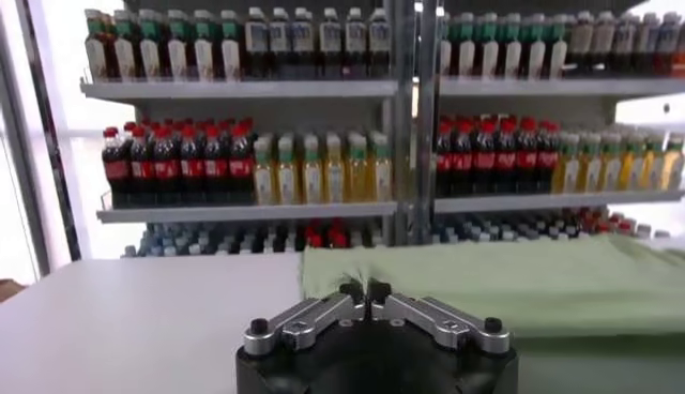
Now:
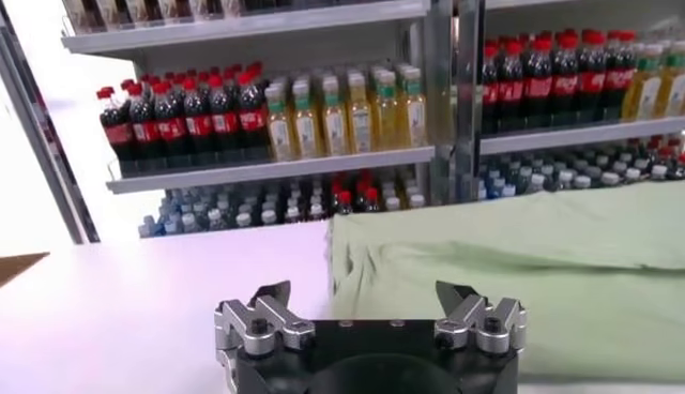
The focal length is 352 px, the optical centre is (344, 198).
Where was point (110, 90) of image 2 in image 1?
[115, 130]
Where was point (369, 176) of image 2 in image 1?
[340, 224]
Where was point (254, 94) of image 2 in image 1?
[243, 145]
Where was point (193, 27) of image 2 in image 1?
[197, 86]
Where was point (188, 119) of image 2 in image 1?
[183, 161]
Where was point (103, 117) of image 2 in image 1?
[105, 153]
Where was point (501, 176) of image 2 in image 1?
[455, 232]
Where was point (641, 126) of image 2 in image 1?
[568, 199]
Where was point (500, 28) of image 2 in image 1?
[457, 108]
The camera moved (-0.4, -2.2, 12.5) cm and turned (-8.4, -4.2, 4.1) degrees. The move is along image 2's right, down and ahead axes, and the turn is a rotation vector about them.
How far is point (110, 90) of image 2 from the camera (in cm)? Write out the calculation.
Same point in image 1: (115, 130)
Lens distortion: small
Corrected for the turn = (115, 130) rotated by (8.4, 4.2, -4.1) degrees = (137, 95)
Disparity in x = 137 - 110 = 27 px
Pixels from centre = 137 - 344 = -207 px
Depth = (focal length * move right - pixels from centre * move ahead) / disparity = (352 * (-0.4) - (-207) * 12.5) / 27 = (-140.8 - (-2587.5)) / 27 = 2446.7 / 27 = 90.6 cm
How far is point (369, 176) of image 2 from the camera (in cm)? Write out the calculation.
Same point in image 1: (340, 224)
Lens distortion: small
Corrected for the turn = (340, 224) rotated by (8.4, 4.2, -4.1) degrees = (366, 172)
Disparity in y = 172 - 176 = -4 px, too small to triangulate
Depth by eye: about 112.4 cm
